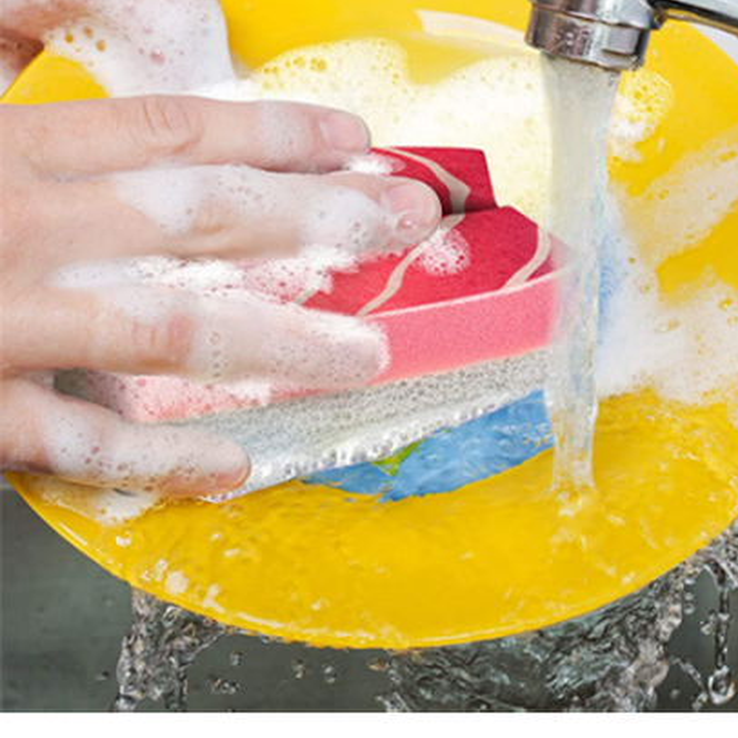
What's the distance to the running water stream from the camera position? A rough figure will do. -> Approximately 42 centimetres.
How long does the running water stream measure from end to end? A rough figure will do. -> Approximately 10 centimetres.
